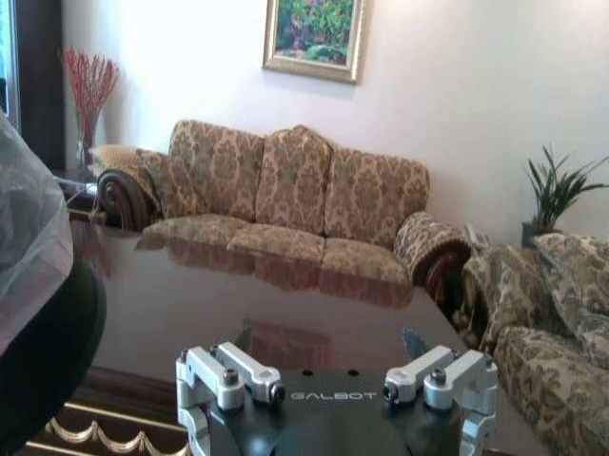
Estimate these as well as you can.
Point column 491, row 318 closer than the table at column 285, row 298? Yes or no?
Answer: no
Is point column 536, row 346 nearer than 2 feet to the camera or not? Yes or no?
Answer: no
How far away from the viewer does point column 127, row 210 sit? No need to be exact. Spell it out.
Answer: six feet
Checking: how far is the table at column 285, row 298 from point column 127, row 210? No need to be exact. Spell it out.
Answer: four feet
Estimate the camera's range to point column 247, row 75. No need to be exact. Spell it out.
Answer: nine feet
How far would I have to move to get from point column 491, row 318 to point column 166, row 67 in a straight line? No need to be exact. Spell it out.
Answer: nine feet
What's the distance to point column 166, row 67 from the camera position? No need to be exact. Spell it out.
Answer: nine feet
